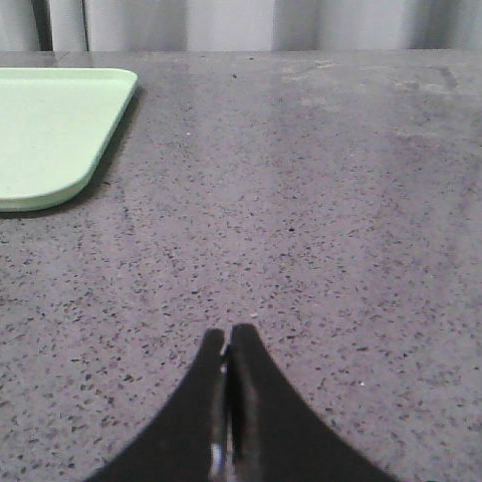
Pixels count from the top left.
Estimate how far the tray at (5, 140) sits to the left or right of the gripper tips. In cm, please. Return JSON. Positive means left.
Answer: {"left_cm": 16.9}
Question for the scene: gripper goes 20 centimetres ahead in its facing direction — is the tray still beyond it? Return JSON.
Answer: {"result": true}
